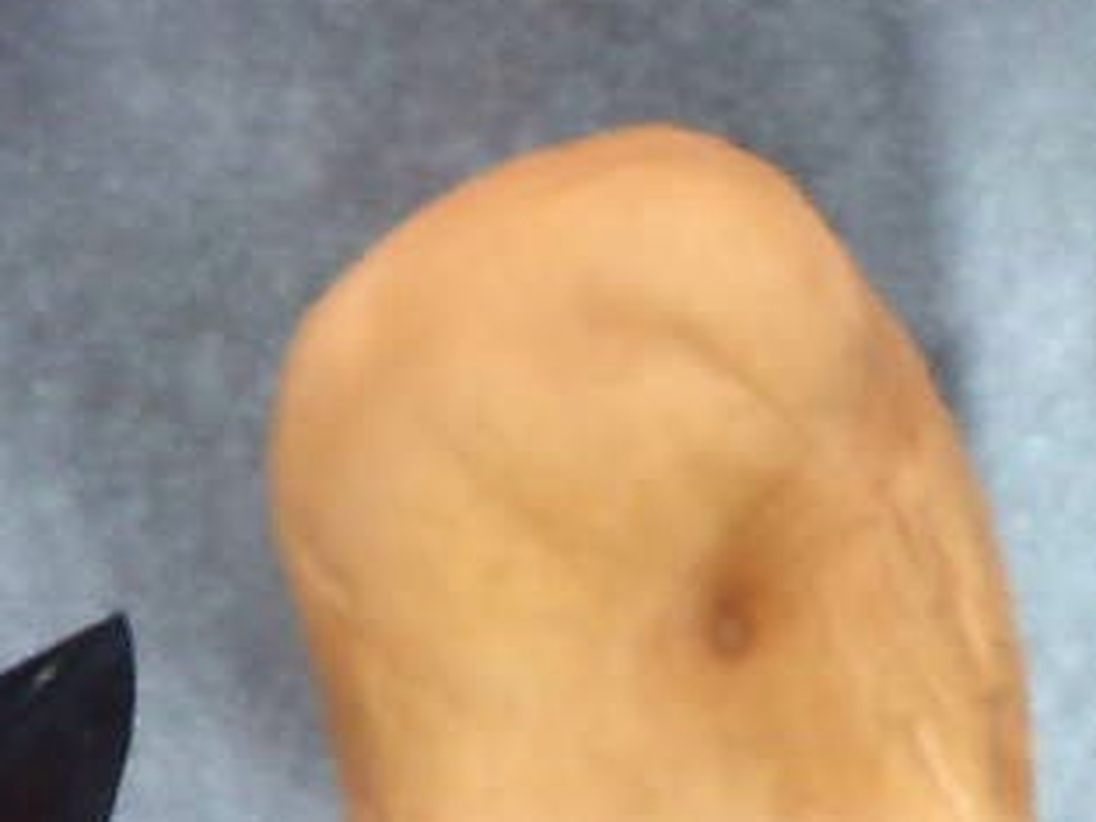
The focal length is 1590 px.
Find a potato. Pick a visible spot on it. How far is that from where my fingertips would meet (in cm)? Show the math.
Where the fingertips would meet: at (670, 663), depth: about 13.3 cm
Potato: at (670, 634), depth: about 11.1 cm
Ahead = object depth - fingertip depth = 11.1 - 13.3 = -2.2 cm
Right of the fingertips: about 0.0 cm
Down from the fingertips: about -0.6 cm
Straight-line distance = sqrt(ahead^2 + right^2 + down^2) = sqrt((-2.2)^2 + 0.0^2 + (-0.6)^2) = 2.3 cm
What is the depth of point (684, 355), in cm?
11.2
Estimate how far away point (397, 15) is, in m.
0.154
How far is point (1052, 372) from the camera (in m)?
0.170
